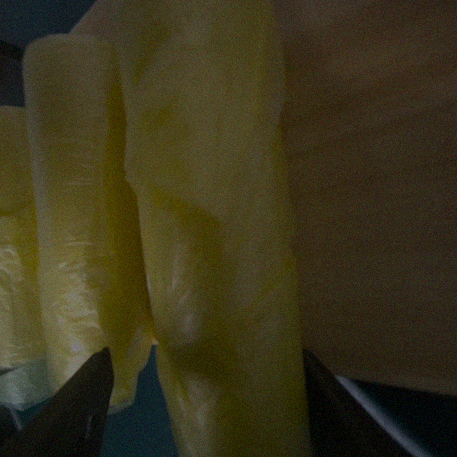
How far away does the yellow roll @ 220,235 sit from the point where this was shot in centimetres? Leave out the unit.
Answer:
7.2
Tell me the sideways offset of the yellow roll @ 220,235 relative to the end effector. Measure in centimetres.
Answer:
right by 0.7
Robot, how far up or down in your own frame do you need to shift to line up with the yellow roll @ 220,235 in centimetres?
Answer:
up by 5.3
